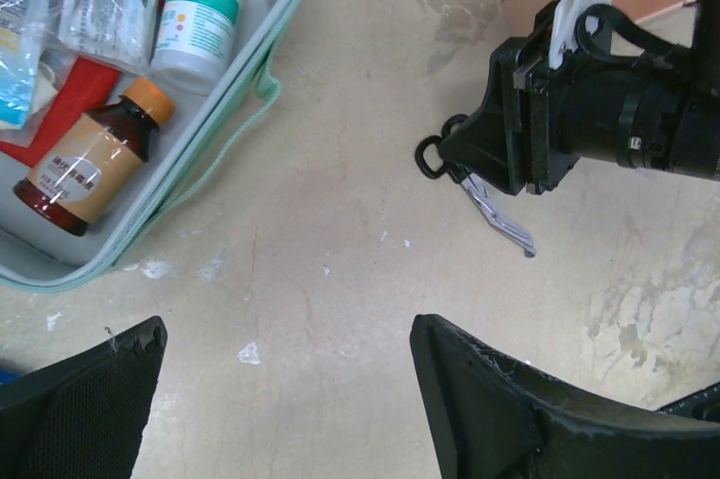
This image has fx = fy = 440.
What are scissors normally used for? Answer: They are normally used for cutting things such as bandages, cloth or paper.
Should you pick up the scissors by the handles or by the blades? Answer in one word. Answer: Handles
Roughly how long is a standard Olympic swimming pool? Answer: A standard Olympic swimming pool is 50 metres long.
What's the sideways correction so the jaws line up with the brown bottle near (88, 164), in metres? Answer: 0.121 meters left
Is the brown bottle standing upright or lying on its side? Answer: The brown bottle is lying on its side.
In the direction the gripper is pointing, how far off is the brown bottle near (88, 164), in metres? Answer: 0.118 meters
